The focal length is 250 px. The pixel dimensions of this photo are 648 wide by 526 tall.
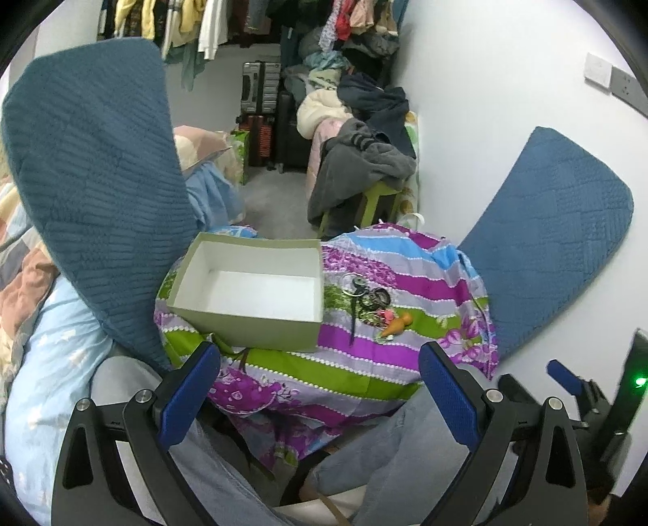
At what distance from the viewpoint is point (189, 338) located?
12.74 inches

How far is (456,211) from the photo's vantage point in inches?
30.38

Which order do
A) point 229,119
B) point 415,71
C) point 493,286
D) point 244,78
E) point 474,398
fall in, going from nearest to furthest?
1. point 474,398
2. point 493,286
3. point 415,71
4. point 244,78
5. point 229,119

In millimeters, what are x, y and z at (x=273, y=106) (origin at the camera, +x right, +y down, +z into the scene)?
(-308, -1136, 1425)

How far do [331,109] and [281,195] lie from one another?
648mm

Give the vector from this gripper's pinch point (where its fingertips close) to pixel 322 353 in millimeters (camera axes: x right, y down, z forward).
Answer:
(8, 108, 294)

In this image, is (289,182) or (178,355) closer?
(178,355)

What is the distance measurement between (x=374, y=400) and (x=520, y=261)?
1.456 ft

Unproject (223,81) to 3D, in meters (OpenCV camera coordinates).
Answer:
(-0.841, -1.695, 1.617)

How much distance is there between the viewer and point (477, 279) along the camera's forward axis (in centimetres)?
56.1

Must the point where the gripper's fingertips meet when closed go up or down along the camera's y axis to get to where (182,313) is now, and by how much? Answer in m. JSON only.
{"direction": "down", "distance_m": 0.029}

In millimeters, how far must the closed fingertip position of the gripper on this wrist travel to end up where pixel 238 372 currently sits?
258

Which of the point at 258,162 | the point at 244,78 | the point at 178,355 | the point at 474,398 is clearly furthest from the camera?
the point at 258,162

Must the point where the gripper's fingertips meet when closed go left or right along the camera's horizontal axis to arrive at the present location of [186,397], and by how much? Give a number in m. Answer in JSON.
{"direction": "left", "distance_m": 0.049}

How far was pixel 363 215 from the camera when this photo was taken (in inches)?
39.44

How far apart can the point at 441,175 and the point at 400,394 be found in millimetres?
831

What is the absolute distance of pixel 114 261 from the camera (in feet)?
0.906

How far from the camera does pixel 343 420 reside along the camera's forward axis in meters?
0.422

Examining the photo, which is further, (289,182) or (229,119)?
(229,119)

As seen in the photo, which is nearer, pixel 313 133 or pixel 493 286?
pixel 493 286

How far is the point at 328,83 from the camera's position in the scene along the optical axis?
119.2 centimetres

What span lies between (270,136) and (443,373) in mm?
1862

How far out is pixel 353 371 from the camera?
0.408 m

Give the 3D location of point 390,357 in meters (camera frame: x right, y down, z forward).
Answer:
(0.134, 0.160, 0.432)

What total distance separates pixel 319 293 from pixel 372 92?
3.790 ft

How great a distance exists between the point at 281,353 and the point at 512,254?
55.6cm

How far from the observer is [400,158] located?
0.853 metres
